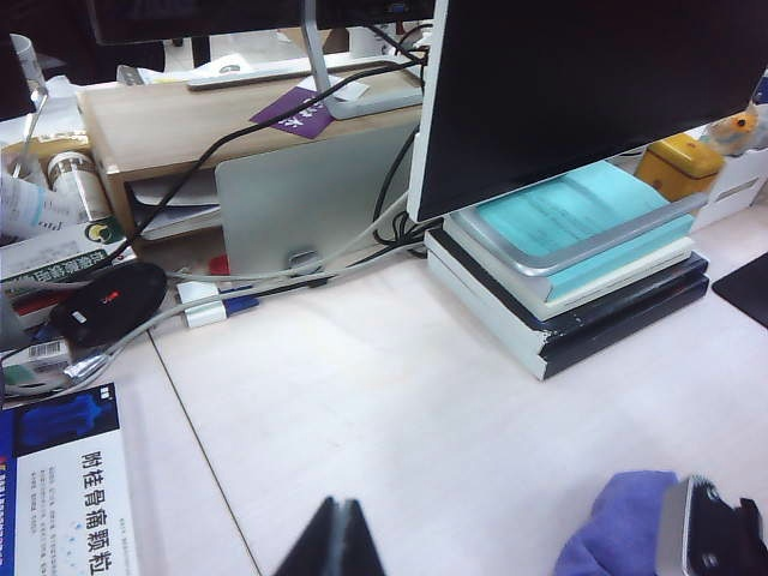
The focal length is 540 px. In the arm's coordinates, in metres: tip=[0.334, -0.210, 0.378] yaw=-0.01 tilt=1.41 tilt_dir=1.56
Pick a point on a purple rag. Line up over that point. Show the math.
Purple rag: at (615, 545)
Where the gripper would land: below the picture
Error right in the picture ≈ 0.178 m
Error up in the picture ≈ 0.147 m
Picture right, in the arm's axes = (cos(yaw), sin(yaw)) = (cos(-0.01), sin(-0.01)) = (1.000, -0.010)
Picture up, in the arm's axes = (-sin(yaw), cos(yaw)) = (0.010, 1.000)
Move = error right × picture right + error up × picture up = 0.178 × (1.000, -0.010) + 0.147 × (0.010, 1.000) = (0.179, 0.145) m
Goal = tip + move = (0.334, -0.210) + (0.179, 0.145) = (0.513, -0.065) m
Length of the move = √(0.179² + 0.145²) = 0.230 m
Lined up already (within 0.02 m)? 0.230 ≥ 0.02, so no
